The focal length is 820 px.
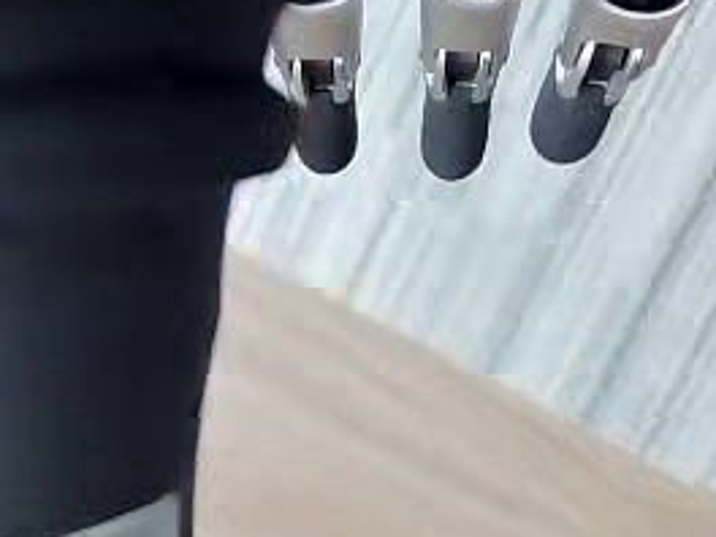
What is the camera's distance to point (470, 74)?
159mm

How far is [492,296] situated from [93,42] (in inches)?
35.29

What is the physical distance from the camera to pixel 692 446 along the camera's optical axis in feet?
2.278

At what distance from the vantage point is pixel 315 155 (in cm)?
17.0

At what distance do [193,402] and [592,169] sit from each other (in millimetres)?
882

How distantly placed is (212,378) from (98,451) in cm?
26.5

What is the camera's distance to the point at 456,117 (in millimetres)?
171

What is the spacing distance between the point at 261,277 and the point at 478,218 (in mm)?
696

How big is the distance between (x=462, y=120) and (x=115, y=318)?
0.421 feet

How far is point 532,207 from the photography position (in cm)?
93.7

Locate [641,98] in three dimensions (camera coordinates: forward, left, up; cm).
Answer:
(89.0, -29.3, 17.3)

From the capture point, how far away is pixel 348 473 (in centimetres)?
35.5

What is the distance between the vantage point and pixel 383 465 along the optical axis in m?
0.366

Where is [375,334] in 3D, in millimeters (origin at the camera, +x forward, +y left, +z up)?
(362, -7, -30)

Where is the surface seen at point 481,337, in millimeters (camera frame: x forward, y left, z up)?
(914, -136, -78)

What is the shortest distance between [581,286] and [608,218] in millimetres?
75

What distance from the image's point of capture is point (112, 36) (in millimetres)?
50

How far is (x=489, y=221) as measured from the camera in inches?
38.63
